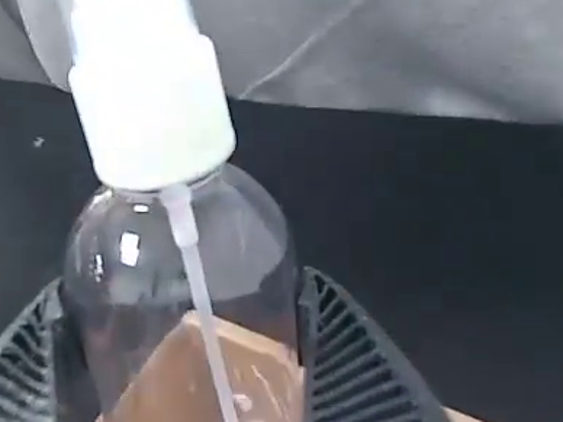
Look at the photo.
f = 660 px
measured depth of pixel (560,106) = 33 cm
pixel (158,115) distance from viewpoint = 9 cm
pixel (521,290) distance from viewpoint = 28 cm
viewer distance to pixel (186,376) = 12 cm
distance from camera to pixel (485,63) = 32 cm
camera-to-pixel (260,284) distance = 11 cm
